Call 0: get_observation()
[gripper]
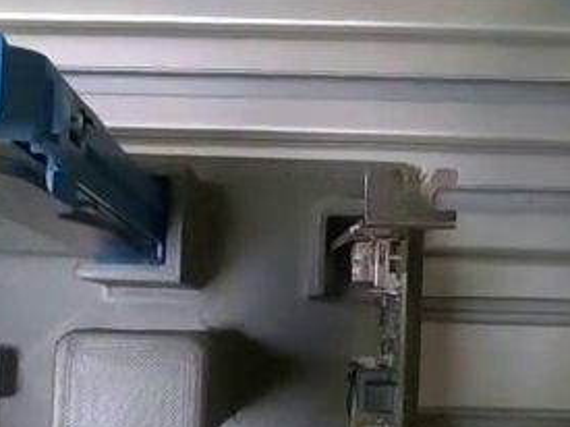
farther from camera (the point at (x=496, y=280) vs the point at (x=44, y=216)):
the point at (x=496, y=280)
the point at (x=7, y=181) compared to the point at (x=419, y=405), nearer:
the point at (x=7, y=181)
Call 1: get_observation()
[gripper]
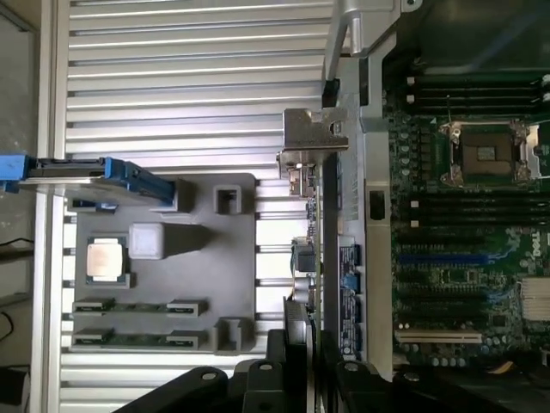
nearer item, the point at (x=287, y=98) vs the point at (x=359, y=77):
the point at (x=359, y=77)
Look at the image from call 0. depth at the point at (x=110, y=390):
145 mm
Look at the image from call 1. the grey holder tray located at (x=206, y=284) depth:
398 mm
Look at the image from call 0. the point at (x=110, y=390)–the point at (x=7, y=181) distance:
50 mm
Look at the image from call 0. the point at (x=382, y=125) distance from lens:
302 mm
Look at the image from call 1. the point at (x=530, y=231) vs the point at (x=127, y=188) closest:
the point at (x=127, y=188)
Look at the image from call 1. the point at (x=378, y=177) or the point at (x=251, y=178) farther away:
the point at (x=251, y=178)
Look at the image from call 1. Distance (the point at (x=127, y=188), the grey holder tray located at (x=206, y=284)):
165 mm
